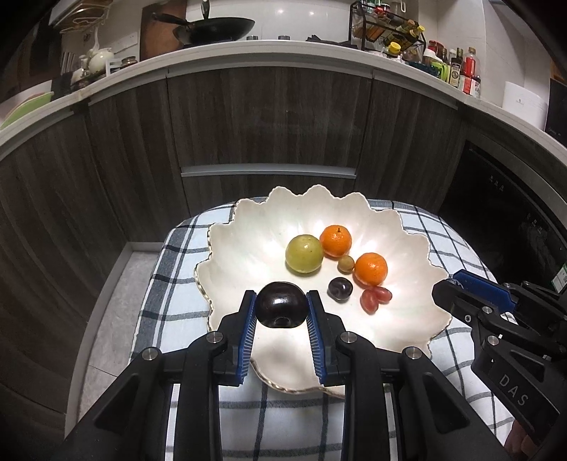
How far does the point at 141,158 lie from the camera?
60.0cm

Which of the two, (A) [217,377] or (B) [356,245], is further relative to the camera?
(B) [356,245]

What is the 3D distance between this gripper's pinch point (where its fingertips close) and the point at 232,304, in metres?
0.102

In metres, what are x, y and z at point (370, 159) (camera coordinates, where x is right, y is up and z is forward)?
(0.293, 0.269, 0.636)

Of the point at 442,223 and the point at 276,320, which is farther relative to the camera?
the point at 442,223

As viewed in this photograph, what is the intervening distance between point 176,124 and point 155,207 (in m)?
0.349

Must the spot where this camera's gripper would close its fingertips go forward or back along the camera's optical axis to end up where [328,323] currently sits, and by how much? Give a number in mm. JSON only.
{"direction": "back", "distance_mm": 43}

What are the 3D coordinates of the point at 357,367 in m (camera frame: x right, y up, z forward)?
(0.025, -0.041, 0.059)

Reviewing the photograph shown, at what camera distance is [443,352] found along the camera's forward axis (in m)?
0.192

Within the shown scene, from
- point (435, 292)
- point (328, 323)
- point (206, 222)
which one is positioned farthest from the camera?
point (206, 222)

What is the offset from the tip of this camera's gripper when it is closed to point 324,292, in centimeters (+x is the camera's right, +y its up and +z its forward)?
(5.4, -2.7, 12.9)

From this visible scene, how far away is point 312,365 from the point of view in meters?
0.188

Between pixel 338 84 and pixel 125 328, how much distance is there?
1.111 metres

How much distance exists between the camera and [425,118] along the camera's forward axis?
513mm

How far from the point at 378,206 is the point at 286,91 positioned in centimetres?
39.5

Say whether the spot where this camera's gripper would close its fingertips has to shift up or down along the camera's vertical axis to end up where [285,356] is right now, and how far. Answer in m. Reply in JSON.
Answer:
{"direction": "down", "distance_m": 0.077}

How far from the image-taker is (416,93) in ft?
1.508

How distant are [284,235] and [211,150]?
0.461 m

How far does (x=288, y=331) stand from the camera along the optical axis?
221 millimetres

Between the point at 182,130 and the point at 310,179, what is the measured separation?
1.446 ft

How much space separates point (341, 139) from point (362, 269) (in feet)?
1.623

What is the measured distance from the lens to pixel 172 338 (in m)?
0.205

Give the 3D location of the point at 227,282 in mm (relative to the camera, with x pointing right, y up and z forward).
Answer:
(-58, -45, 231)

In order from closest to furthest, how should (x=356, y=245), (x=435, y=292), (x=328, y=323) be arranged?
(x=328, y=323), (x=435, y=292), (x=356, y=245)

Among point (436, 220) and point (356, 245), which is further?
point (436, 220)

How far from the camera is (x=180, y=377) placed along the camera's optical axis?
61mm

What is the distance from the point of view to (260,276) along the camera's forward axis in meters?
0.273
